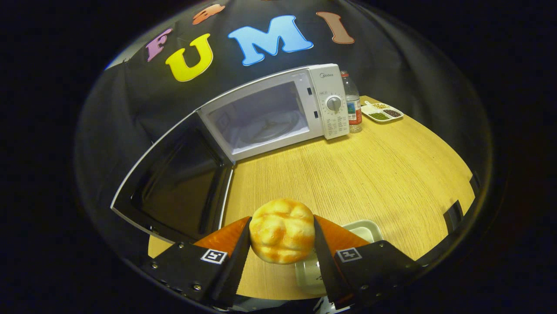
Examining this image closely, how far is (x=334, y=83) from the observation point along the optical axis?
27.9 centimetres

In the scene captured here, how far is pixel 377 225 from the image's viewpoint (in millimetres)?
176

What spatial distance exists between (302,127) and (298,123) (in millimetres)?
38

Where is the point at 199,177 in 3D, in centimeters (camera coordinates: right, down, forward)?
(-19.2, 4.0, 28.9)

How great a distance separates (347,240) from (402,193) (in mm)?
238

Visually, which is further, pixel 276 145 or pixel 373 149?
pixel 276 145

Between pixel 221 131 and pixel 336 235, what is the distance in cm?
44.0

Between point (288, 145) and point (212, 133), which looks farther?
point (288, 145)

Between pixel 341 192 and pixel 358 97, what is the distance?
1.017 feet

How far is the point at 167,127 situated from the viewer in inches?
26.15

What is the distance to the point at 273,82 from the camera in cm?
30.5

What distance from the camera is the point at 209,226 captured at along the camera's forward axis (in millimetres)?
240

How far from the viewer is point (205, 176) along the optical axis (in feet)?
1.025

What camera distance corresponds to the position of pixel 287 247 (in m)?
0.094

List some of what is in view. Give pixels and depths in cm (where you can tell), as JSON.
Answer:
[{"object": "plastic water bottle", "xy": [352, 102]}, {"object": "golden bread roll", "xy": [281, 231], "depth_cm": 10.0}, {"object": "white microwave", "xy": [278, 113]}, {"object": "white divided tray", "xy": [383, 112], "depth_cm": 43.0}, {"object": "small white dish", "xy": [363, 229], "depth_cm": 19.6}, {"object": "wooden table", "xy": [370, 174], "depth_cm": 28.0}]

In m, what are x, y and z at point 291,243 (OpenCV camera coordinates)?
(0.007, 0.072, 0.095)

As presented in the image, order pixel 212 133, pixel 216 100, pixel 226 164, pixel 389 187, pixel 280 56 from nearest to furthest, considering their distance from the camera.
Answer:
pixel 389 187
pixel 216 100
pixel 212 133
pixel 226 164
pixel 280 56

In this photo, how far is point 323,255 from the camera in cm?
7.8
